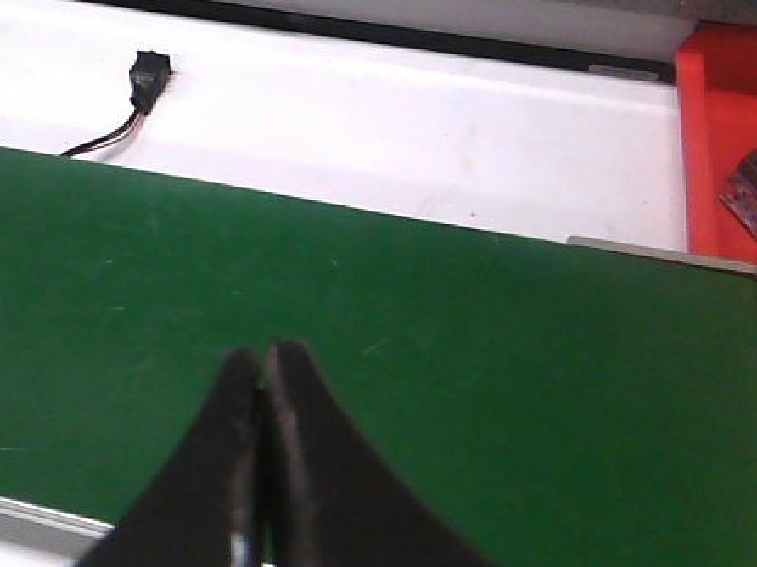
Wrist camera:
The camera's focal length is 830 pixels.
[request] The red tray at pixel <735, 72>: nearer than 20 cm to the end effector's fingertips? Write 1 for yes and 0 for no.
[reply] 0
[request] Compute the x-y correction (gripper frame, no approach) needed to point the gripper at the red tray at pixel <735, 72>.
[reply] right by 25.4 cm / down by 3.3 cm
